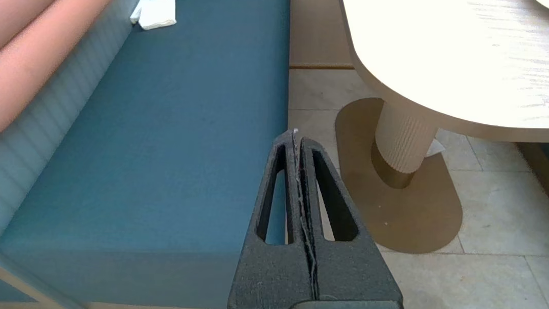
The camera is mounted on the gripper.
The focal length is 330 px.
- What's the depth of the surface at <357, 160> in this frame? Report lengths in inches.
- Roughly 49.7 inches.
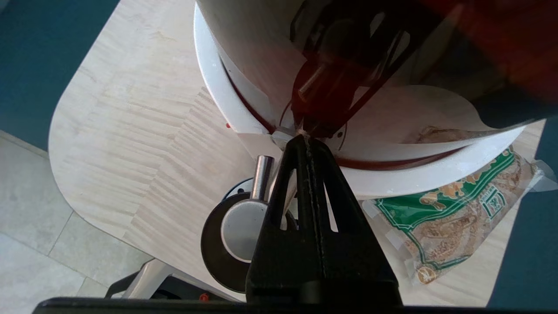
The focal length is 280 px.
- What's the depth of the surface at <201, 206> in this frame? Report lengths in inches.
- Roughly 14.9 inches.
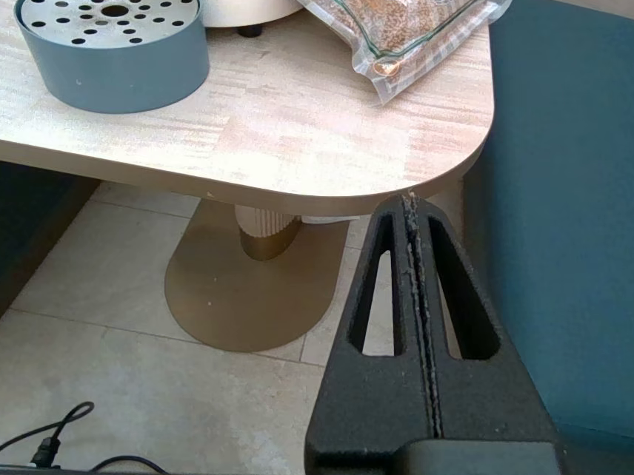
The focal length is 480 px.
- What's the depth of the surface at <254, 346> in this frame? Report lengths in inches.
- Roughly 40.3 inches.
